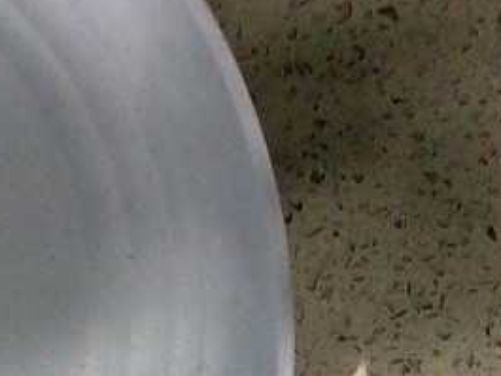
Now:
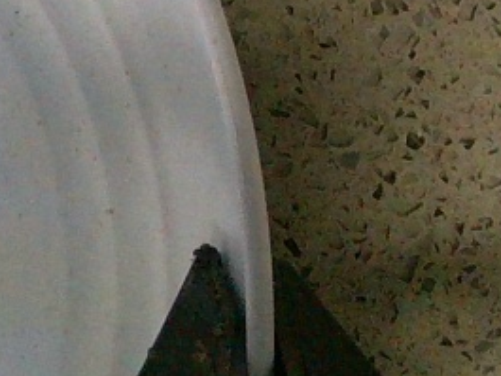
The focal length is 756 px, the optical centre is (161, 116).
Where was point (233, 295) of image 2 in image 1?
on the gripper
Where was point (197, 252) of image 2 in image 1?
on the gripper
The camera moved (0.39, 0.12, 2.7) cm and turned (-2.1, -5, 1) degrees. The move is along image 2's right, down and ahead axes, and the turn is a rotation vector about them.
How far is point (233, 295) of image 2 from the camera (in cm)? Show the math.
Same point in image 1: it moves with the camera, so can't triangulate
Depth by eye ≈ 9.0 cm
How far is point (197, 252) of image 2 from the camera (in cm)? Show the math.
Same point in image 1: it moves with the camera, so can't triangulate
Depth by eye ≈ 9.7 cm
